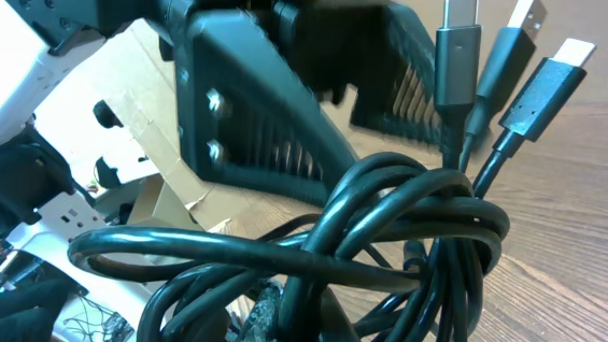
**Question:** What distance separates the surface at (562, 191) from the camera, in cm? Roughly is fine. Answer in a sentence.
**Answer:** Measured from the camera, the surface at (562, 191) is 50 centimetres away.

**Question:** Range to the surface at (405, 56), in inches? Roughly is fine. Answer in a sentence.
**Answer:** The distance from the camera to the surface at (405, 56) is 7 inches.

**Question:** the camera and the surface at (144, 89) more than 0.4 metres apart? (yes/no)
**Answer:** Yes.

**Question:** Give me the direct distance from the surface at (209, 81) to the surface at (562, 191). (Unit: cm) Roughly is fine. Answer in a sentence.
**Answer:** The straight-line distance between the surface at (209, 81) and the surface at (562, 191) is 57 centimetres.

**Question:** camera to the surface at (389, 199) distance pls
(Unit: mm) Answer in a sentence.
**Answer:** In this image, the depth of the surface at (389, 199) is roughly 82 millimetres.

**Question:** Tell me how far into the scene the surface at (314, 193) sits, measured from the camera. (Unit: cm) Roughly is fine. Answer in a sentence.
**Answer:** In camera coordinates, the surface at (314, 193) has a depth of 11 centimetres.

